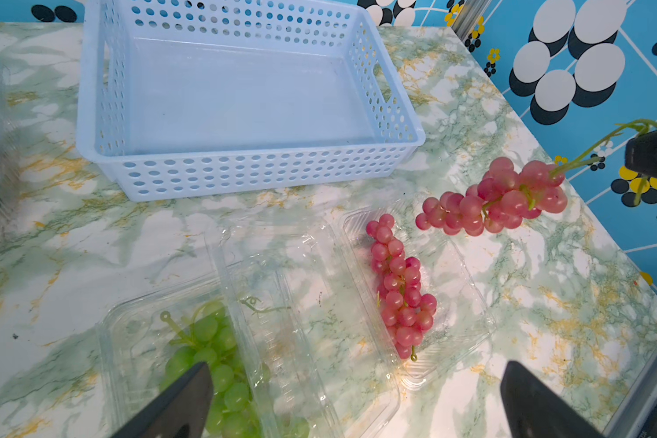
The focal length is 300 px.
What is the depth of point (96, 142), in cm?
24.3
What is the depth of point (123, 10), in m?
0.366
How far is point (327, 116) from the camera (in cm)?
44.6
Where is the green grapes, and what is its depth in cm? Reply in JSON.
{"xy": [229, 386], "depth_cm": 23.7}
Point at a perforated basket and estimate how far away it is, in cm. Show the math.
Location: (235, 172)
Opposite edges: (80, 77), (414, 109)
Apparent size = sqrt((414 - 80)**2 + (109 - 77)**2) = 336 px
Real size ~ 35.0 cm
Distance = focal length * real size / apparent size = 300 * 35.0 / 336 = 31.2 cm
